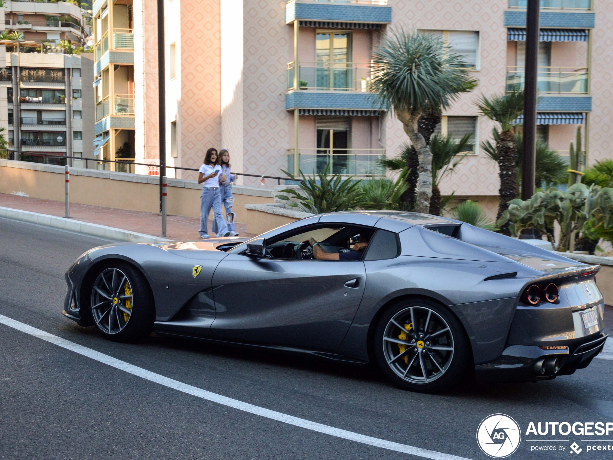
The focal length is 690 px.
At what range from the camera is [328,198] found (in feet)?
44.3

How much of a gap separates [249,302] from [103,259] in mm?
1454

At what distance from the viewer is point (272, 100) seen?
88.4 feet

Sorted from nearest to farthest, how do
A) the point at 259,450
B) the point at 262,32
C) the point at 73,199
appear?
the point at 259,450 → the point at 73,199 → the point at 262,32

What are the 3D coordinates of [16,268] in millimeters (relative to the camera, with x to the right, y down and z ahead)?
(-3907, 521, 9270)

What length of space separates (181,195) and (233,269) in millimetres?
13254

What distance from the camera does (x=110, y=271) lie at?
595cm

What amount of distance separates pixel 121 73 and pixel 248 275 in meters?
36.3

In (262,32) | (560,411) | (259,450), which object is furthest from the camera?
(262,32)

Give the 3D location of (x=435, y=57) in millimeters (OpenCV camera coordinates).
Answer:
(2666, -3572, 14392)

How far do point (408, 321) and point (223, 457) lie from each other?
1792 millimetres

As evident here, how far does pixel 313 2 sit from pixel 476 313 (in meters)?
23.6

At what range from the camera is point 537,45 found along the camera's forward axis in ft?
35.6

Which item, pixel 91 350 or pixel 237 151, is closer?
pixel 91 350

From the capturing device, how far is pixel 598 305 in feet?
16.4

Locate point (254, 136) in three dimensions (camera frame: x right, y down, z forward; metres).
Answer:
(-2.00, -3.63, 26.77)

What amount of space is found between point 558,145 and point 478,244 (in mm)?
26295

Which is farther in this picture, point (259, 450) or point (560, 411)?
point (560, 411)

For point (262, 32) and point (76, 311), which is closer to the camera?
point (76, 311)

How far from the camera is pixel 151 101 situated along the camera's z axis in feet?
112

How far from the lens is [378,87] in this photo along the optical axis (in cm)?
1447

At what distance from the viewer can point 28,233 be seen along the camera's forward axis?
13.3 m

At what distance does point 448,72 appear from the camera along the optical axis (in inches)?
567
